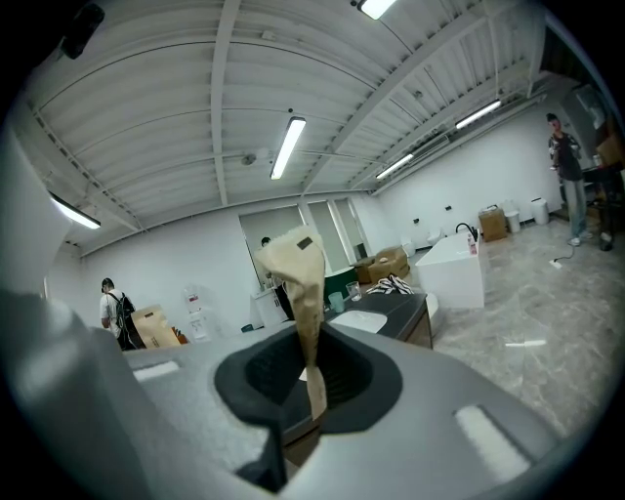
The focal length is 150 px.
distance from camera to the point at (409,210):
436 cm
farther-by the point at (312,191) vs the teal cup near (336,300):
306 cm
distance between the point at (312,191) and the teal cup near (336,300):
357 cm
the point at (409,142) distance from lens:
252 cm
